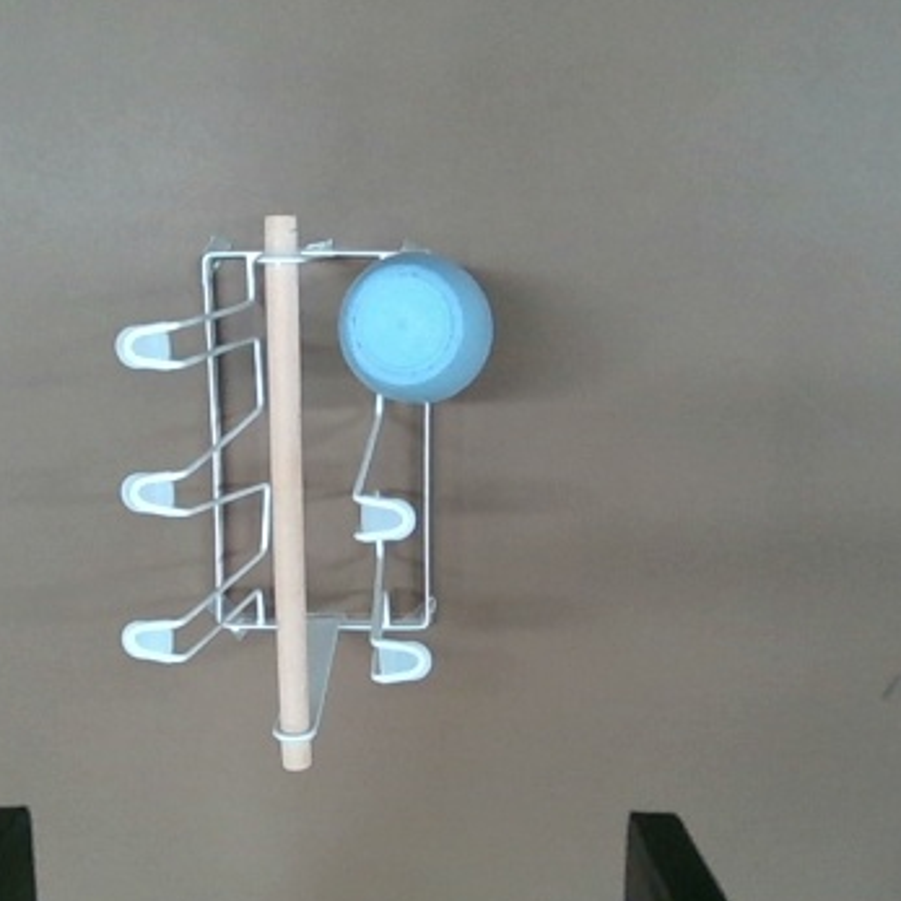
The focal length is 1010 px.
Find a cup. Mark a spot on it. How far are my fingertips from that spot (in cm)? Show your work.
Where the fingertips would meet: pixel (329, 872), depth ≈ 16.4 cm
Cup: pixel (416, 325), depth ≈ 43.9 cm
Forward = object depth - fingertip depth = 43.9 - 16.4 = 27.5 cm
Right of the fingertips ≈ 2.1 cm
Down from the fingertips ≈ -13.4 cm
Total distance = sqrt(forward^2 + right^2 + down^2) = sqrt(27.5^2 + 2.1^2 + (-13.4)^2) = 30.7 cm
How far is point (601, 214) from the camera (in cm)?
58.0
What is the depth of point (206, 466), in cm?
61.8
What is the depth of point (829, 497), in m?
0.613
